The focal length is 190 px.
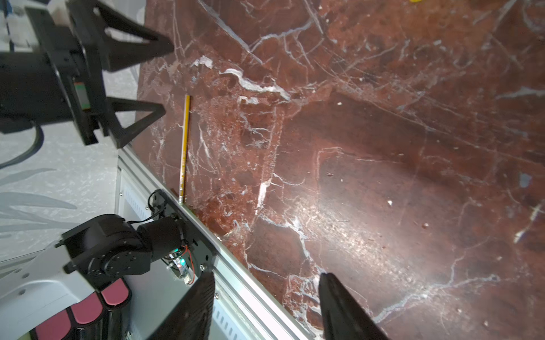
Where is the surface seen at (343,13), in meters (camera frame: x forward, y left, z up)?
(0.180, -0.073, 0.138)

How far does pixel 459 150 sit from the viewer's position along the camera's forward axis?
0.143 meters

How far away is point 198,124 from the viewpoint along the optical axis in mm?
319

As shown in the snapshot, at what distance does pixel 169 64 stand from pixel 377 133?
0.363m

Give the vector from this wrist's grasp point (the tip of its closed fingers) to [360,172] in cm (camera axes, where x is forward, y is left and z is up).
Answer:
(8.9, -9.0, 4.9)

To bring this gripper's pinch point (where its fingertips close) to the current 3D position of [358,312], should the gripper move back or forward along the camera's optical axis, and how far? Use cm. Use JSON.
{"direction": "back", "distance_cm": 2.8}

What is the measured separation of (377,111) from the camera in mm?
171

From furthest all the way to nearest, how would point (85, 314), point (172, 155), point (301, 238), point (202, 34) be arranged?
point (85, 314)
point (172, 155)
point (202, 34)
point (301, 238)

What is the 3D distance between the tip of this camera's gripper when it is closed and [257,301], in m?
0.219

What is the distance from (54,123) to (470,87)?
345 millimetres

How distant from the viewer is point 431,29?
146 millimetres

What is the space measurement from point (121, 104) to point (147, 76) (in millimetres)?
187

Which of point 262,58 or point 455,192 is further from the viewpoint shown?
point 262,58

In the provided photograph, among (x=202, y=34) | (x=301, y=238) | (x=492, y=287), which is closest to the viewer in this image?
(x=492, y=287)

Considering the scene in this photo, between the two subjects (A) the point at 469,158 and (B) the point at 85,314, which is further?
(B) the point at 85,314

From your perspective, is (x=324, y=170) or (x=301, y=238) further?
(x=301, y=238)

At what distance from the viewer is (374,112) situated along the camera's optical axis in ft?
0.566

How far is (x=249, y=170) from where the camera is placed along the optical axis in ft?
0.865

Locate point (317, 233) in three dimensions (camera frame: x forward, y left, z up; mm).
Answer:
(214, -58, -65)

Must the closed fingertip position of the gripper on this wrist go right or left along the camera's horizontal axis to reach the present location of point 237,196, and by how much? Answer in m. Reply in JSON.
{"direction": "left", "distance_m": 0.044}

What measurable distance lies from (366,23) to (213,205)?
11.32 inches

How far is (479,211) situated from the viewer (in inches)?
5.52

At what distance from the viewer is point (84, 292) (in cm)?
23.8

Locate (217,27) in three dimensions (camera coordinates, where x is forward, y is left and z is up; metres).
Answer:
(0.274, 0.070, 0.192)

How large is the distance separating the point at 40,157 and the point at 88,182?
0.105 m

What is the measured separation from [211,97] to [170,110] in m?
0.120

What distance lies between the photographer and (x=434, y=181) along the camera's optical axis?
0.503 ft
